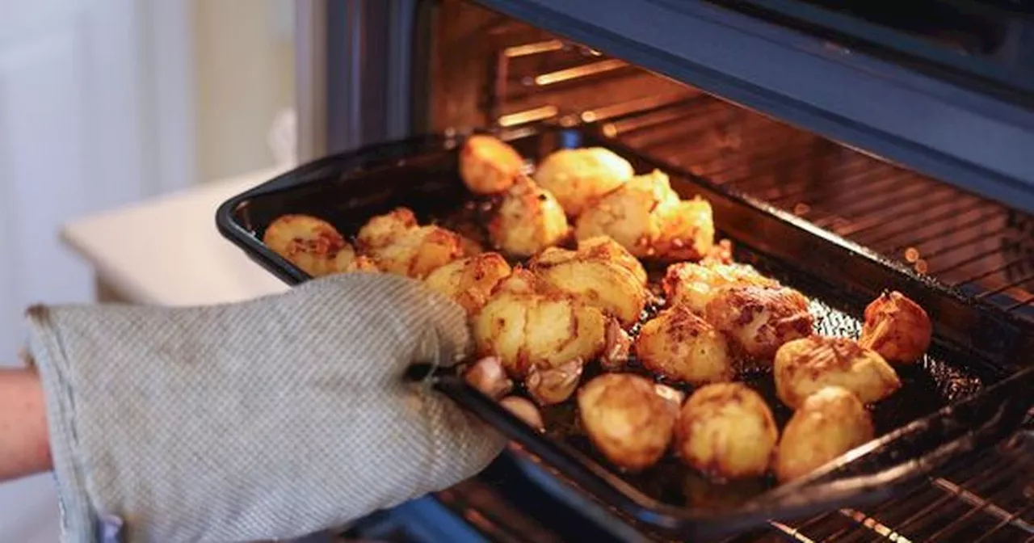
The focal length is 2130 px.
Jaw opening for the crispy potato at (535, 327)?
(A) 6 cm
(B) 3 cm
(A) 6 cm
